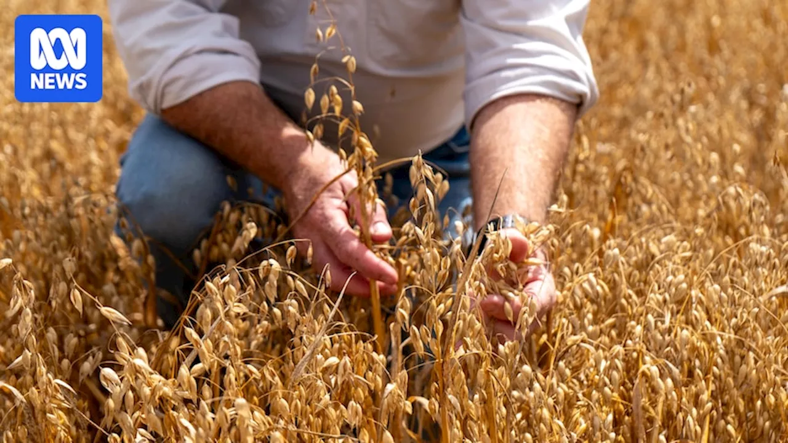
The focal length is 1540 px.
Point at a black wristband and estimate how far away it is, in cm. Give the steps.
Location: (495, 227)
Edges: (465, 251), (516, 215)
Span in pixels = √((516 - 465)² + (251 - 215)²) = 62 px
True span ≈ 5.9 cm
Depth = focal length × true span / span in pixels = 1540 × 5.9 / 62 = 146.5 cm
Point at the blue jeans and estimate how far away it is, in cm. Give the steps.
Location: (201, 187)
Edges: (122, 206), (469, 171)
Span in pixels = √((469 - 122)² + (206 - 171)²) = 349 px
True span ≈ 37.9 cm
Depth = focal length × true span / span in pixels = 1540 × 37.9 / 349 = 167.2 cm
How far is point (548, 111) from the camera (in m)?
1.566
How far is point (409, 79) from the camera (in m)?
1.775
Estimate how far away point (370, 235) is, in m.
1.431
